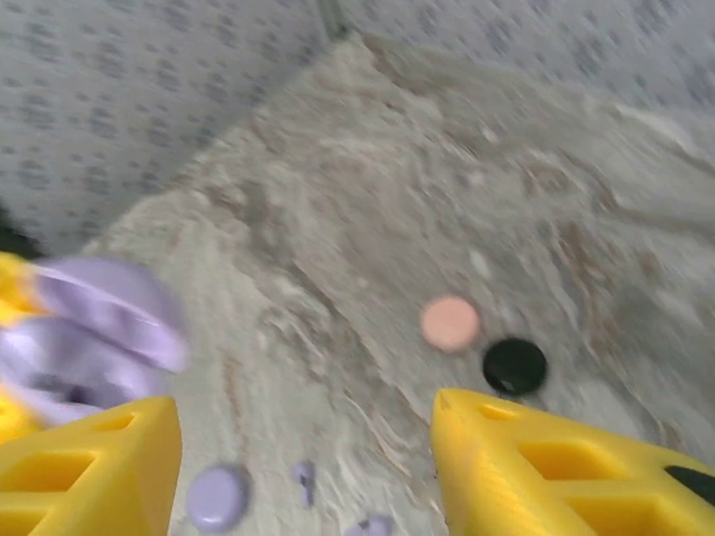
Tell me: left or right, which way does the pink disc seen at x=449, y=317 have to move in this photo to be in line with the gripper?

left

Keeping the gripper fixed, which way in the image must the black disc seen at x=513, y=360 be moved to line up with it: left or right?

left

